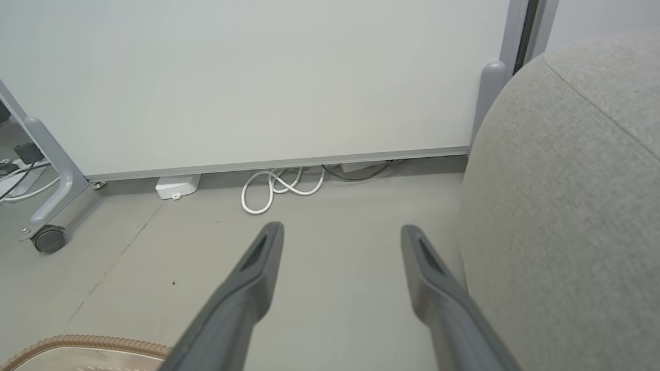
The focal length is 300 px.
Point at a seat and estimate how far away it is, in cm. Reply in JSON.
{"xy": [597, 243], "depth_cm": 14.0}
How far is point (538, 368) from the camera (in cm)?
17.1
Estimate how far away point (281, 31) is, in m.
0.497
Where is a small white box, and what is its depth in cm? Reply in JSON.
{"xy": [178, 186], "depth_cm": 74.6}
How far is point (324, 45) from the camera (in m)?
0.507
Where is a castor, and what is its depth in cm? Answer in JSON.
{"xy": [48, 238], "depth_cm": 64.7}
